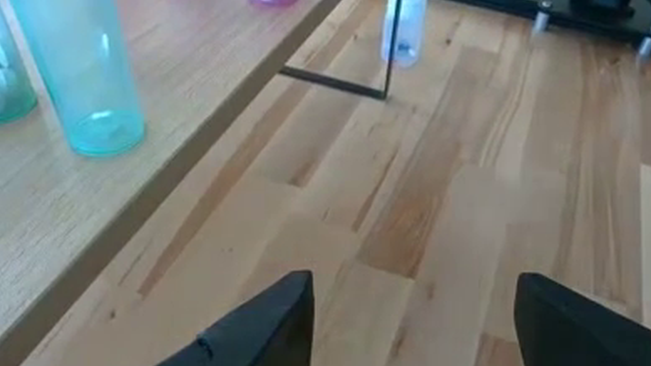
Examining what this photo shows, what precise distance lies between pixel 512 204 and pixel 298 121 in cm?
17.0

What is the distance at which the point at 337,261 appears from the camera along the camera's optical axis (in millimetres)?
322

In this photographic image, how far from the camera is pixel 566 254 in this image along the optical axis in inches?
12.89

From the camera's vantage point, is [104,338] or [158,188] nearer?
[158,188]

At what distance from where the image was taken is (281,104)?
43.3 cm

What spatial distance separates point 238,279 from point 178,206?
7.1cm

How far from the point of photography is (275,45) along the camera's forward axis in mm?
219

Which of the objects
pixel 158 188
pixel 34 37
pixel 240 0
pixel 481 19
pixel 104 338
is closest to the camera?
pixel 34 37

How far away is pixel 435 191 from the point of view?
1.200ft

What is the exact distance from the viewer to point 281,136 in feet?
1.33

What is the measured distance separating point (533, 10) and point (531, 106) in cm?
16.3

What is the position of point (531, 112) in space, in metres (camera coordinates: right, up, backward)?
(0.170, 0.058, -0.435)

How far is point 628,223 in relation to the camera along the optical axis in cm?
34.7

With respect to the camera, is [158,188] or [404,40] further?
[404,40]

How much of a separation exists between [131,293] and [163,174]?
0.16m

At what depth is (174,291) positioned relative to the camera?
306 millimetres

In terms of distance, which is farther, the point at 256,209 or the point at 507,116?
the point at 507,116

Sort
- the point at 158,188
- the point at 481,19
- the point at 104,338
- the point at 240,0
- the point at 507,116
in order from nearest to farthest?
the point at 158,188 < the point at 240,0 < the point at 104,338 < the point at 507,116 < the point at 481,19

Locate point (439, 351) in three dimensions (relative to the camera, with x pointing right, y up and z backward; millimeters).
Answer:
(61, -90, -280)

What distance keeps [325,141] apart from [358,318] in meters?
0.15

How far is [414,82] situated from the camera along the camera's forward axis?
18.13 inches

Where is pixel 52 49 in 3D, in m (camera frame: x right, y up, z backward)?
(-0.068, 0.034, -0.144)

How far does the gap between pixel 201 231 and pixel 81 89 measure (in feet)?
0.63
